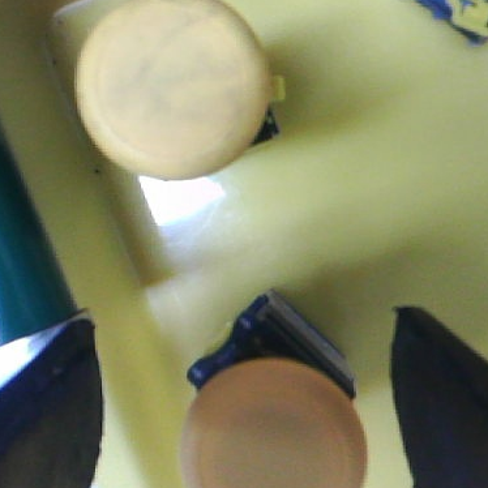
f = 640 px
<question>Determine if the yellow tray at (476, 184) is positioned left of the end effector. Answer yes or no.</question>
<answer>No.</answer>
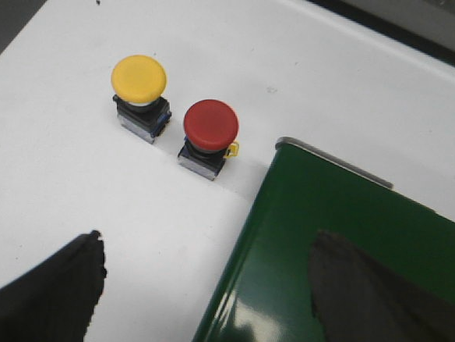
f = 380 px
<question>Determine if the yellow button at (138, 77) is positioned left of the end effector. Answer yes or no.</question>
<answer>Yes.</answer>
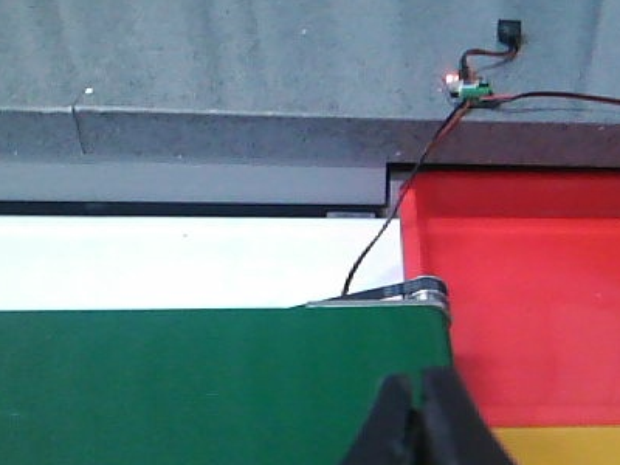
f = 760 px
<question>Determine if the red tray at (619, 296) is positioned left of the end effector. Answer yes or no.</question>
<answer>No.</answer>
